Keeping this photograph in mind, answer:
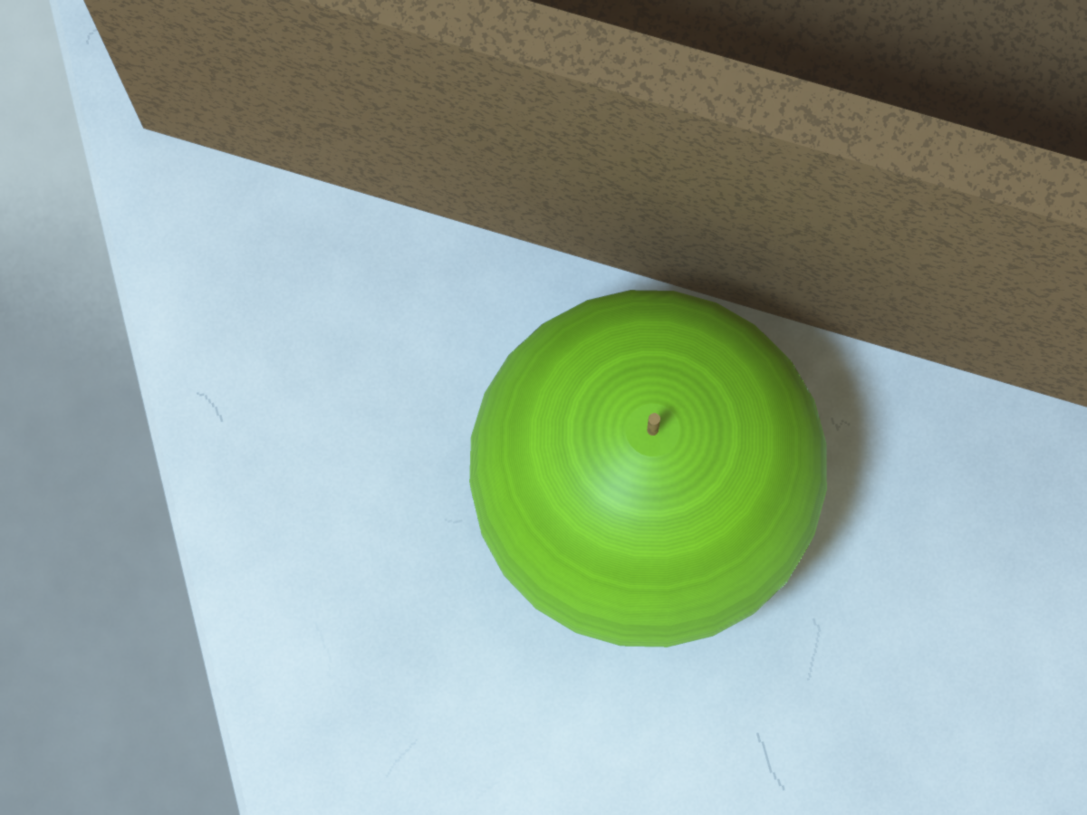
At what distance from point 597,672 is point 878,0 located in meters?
0.185

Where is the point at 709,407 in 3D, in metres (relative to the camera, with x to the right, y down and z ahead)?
(0.036, 0.000, 0.550)

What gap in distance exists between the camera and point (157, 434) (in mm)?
626

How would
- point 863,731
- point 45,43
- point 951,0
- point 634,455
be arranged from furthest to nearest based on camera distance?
point 45,43
point 951,0
point 863,731
point 634,455

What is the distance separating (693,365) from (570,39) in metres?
0.078

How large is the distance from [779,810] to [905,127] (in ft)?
0.575

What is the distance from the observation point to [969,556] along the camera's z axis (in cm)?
61.7

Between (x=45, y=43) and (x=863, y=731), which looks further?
(x=45, y=43)

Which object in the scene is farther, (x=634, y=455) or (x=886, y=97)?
(x=886, y=97)

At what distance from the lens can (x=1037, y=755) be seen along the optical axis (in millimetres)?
605

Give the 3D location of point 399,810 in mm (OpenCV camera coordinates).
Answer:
(-34, 95, 603)

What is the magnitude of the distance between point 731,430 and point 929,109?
133 millimetres

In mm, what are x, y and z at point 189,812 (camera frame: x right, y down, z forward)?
(-193, 221, 1396)

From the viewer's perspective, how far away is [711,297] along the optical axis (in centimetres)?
63.3

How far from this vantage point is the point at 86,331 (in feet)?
4.795

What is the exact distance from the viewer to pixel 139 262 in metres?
0.636

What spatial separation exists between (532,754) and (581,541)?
0.256 feet

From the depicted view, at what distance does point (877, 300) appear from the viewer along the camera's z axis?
0.595 m

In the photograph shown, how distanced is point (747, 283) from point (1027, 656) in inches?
4.38

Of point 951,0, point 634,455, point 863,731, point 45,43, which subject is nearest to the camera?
point 634,455

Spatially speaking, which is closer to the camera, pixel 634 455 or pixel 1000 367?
pixel 634 455

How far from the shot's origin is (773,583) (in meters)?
0.568

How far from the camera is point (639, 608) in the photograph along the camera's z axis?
21.94 inches
